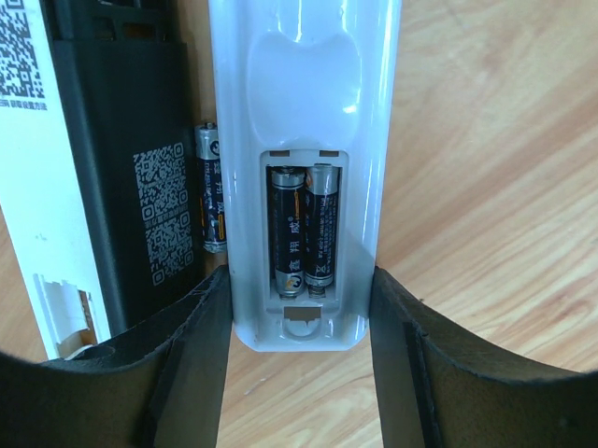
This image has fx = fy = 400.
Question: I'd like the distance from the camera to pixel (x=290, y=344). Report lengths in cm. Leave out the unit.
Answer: 13.8

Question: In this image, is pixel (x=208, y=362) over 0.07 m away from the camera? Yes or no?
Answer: yes

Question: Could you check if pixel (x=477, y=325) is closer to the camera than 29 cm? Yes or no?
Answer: yes

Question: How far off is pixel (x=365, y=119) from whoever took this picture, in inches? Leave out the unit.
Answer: 4.2

